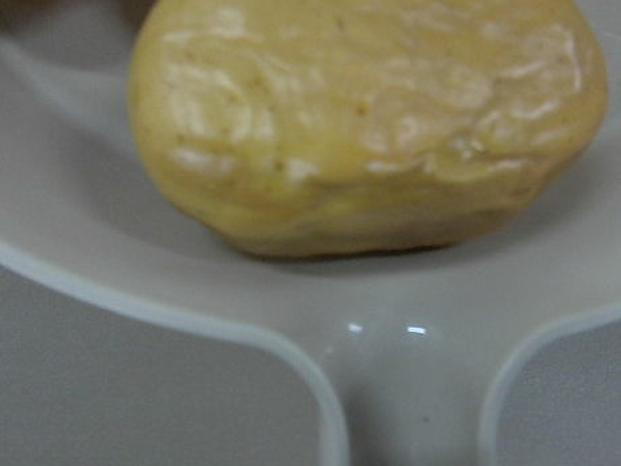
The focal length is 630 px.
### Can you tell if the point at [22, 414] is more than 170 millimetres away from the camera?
Yes.

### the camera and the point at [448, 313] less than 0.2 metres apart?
Yes.

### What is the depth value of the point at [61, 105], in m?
0.154

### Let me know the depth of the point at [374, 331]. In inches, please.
4.4

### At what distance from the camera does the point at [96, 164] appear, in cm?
14.6

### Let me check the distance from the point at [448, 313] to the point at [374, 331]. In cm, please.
1.6

